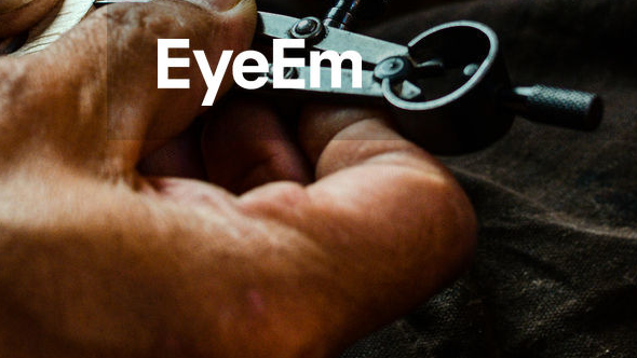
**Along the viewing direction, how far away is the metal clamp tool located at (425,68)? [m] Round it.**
0.37

